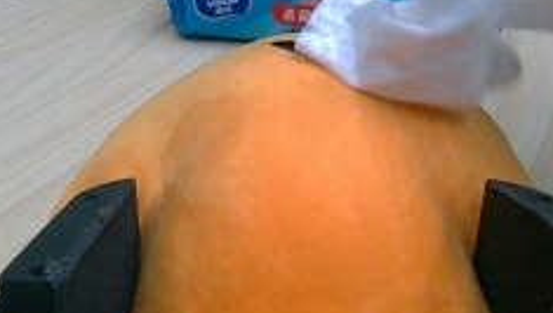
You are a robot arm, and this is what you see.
- Camera distance of the surface at 274,161? (in centimeters) Number only.
= 8.7
- Please verify whether the lens is less than 8 cm from the surface at 342,22. Return a boolean.
= False
- Who's closer to the camera, the surface at 438,97 or the surface at 29,64?
= surface at 438,97
- Please tell me the depth of the surface at 396,81 as seen from the camera. (in centimeters) Number only.
= 9.8
- From the camera, how far is the surface at 222,151? (in centimeters) Number only.
= 8.9
- what is distance between the surface at 396,81 and the surface at 544,109
(in centimeters) Number only.
= 23.2
- Along the viewing direction, how far away is the surface at 544,109? (in centimeters) Number only.
= 29.1
